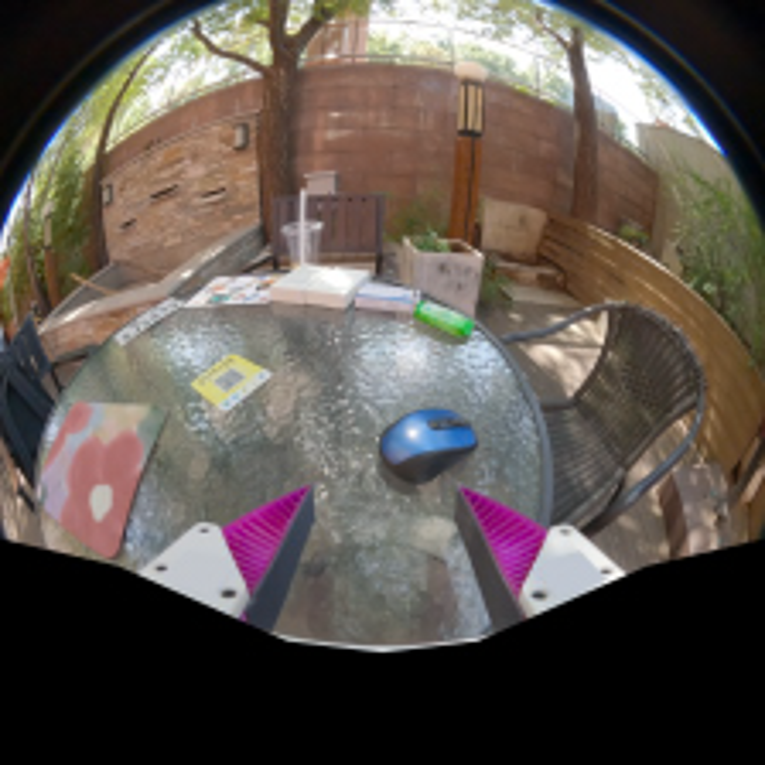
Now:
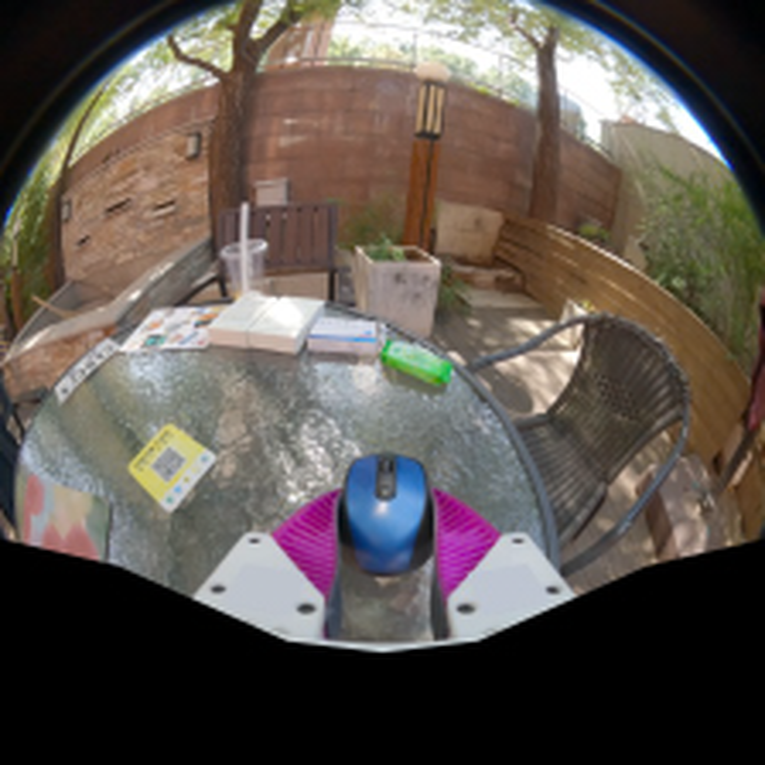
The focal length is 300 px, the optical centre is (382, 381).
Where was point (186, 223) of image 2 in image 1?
[236, 210]
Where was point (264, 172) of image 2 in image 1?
[313, 164]
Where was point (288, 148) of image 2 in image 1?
[335, 142]
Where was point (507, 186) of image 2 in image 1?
[550, 185]
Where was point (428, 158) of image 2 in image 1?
[472, 155]
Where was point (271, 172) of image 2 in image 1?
[319, 165]
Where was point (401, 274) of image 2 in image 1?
[445, 265]
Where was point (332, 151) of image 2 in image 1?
[379, 146]
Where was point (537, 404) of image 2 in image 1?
[568, 394]
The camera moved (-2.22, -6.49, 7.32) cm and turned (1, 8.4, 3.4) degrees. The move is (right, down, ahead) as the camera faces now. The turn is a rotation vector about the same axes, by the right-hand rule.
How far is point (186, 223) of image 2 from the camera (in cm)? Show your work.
Same point in image 1: (236, 210)
Lens distortion: too large to triangulate
Depth ≈ 221.9 cm
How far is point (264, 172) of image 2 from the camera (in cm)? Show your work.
Same point in image 1: (313, 164)
Lens distortion: too large to triangulate
Depth ≈ 232.5 cm
